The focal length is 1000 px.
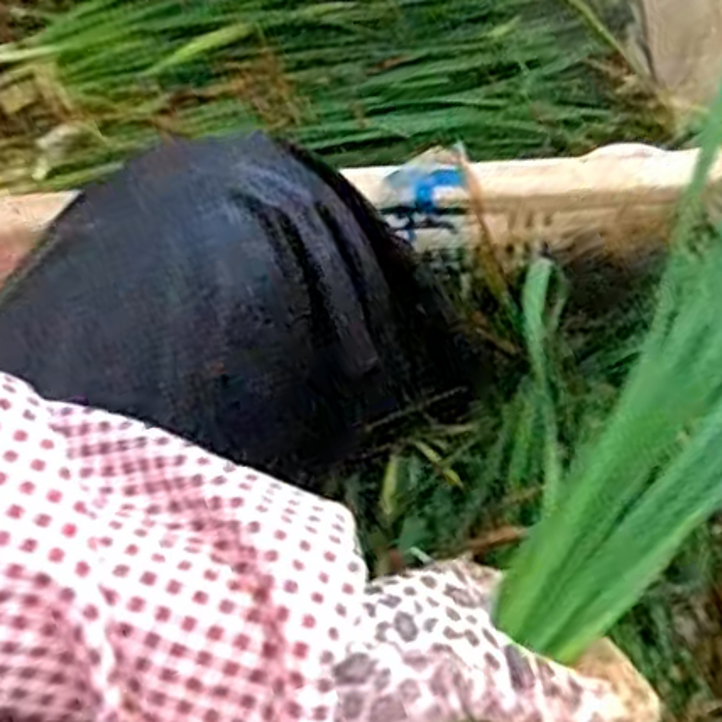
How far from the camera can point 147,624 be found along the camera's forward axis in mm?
334

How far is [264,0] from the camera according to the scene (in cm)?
86.2

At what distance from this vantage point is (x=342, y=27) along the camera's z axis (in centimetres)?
84.8

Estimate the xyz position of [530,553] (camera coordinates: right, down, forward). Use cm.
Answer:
(6.2, 6.8, 36.5)

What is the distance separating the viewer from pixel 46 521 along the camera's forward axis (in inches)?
13.00

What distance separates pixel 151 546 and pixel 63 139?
0.49 m

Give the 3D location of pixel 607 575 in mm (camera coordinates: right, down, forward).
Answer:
(89, 76, 363)

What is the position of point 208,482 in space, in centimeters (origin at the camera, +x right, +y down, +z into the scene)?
(-5.1, 4.0, 35.7)

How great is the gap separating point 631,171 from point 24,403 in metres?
0.34

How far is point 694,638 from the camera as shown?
55.7cm

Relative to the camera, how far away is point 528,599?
362mm

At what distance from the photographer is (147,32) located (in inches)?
34.79

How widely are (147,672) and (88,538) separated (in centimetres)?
4.6

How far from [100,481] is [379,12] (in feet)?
1.94

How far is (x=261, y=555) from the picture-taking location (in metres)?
0.34

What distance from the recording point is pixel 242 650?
1.093ft
